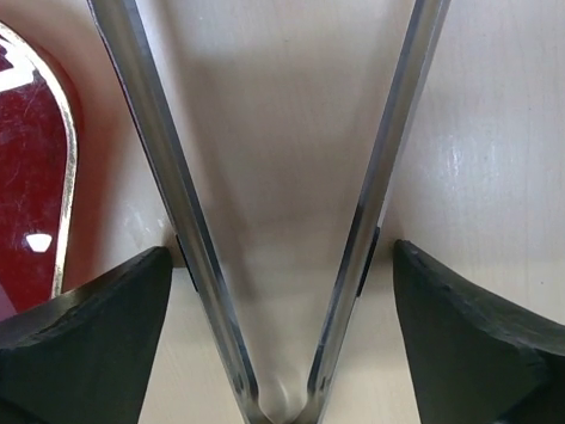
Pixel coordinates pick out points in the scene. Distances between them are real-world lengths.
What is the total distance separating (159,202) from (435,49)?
9.0cm

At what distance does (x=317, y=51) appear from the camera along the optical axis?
0.124 meters

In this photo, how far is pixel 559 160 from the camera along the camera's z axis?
13.4 centimetres

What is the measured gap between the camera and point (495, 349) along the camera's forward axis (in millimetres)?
74

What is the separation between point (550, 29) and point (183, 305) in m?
0.137

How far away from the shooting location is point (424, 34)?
0.120 m

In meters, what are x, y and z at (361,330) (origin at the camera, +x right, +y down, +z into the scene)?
(0.027, 0.040, 0.162)

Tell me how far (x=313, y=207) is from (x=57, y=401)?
8.4 centimetres

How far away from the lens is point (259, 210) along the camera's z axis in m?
0.144

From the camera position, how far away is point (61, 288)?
0.142 metres

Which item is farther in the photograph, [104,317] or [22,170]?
[22,170]

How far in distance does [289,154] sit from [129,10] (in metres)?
0.057

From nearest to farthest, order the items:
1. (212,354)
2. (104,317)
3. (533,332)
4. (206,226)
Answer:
(533,332)
(104,317)
(206,226)
(212,354)

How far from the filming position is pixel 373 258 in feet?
0.492

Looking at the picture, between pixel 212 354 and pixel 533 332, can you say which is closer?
pixel 533 332

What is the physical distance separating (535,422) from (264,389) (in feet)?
0.416

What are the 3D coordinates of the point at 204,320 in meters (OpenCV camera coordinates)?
(-0.026, 0.037, 0.163)

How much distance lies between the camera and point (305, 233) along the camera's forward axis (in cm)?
14.7

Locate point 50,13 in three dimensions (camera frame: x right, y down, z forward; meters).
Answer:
(-0.060, -0.051, 0.121)

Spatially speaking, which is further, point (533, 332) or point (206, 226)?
point (206, 226)

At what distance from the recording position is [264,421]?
0.182 m

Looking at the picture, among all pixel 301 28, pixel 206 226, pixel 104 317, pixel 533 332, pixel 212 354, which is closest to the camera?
pixel 533 332

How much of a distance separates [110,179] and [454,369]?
0.348 feet
